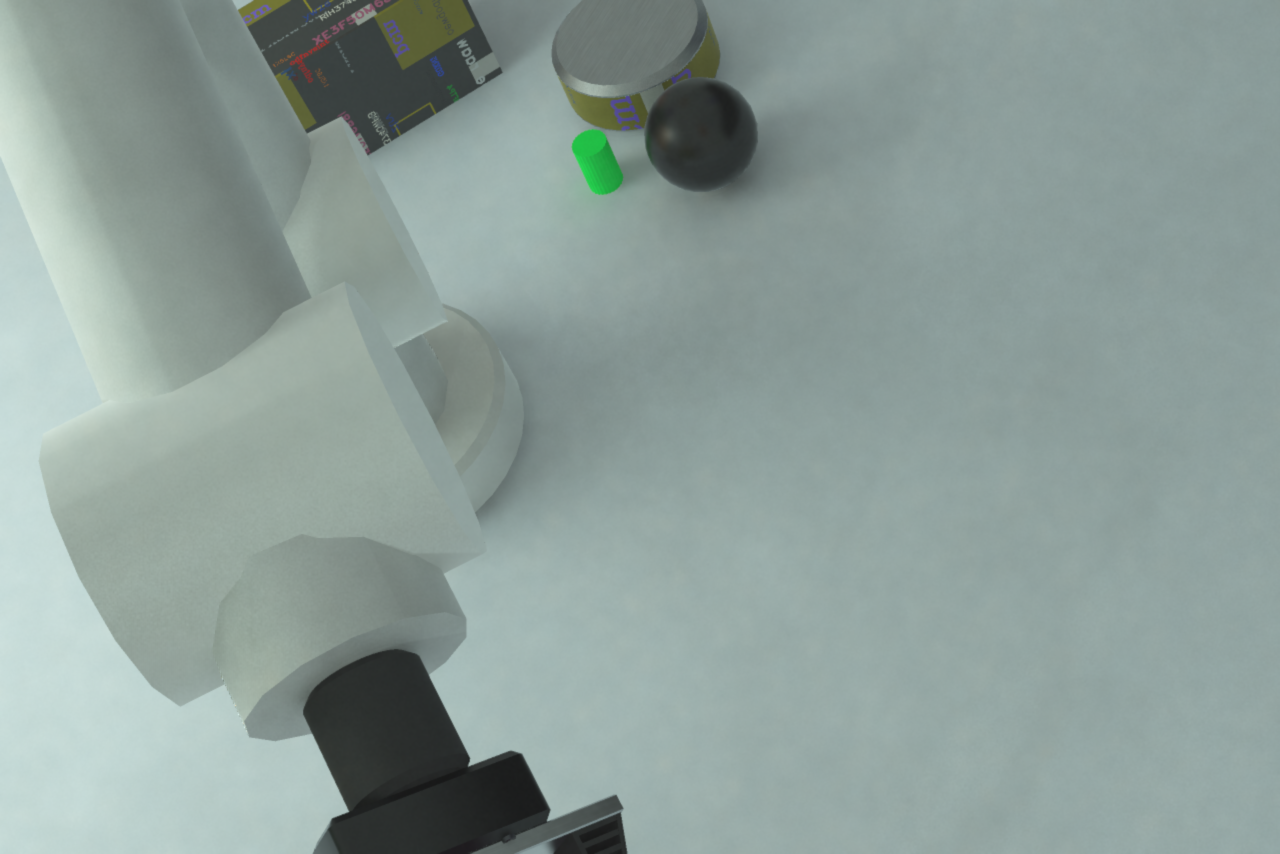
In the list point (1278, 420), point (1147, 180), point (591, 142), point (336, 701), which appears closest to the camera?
point (336, 701)

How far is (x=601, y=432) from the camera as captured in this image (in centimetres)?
101.0

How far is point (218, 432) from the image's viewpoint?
0.648 meters

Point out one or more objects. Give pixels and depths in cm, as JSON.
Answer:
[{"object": "can", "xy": [630, 56], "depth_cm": 109.7}, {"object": "box", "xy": [371, 60], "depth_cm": 112.2}]

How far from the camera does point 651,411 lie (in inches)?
39.69

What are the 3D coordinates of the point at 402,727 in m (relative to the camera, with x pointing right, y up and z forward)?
(-0.072, -0.091, 0.644)

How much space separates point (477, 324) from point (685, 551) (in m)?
0.160

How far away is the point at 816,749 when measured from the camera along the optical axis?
883mm

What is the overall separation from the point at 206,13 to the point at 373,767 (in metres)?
0.352

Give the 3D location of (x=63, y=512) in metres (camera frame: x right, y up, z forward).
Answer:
(-0.175, -0.026, 0.648)

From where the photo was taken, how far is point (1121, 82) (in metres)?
1.040

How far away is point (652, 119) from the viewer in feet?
3.435

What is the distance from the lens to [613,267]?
106.6 cm

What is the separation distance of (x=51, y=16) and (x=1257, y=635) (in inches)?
20.32

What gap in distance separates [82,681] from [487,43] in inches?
15.73

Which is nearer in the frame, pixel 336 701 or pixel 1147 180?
pixel 336 701

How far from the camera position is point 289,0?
1.132m

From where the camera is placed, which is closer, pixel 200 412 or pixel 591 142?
pixel 200 412
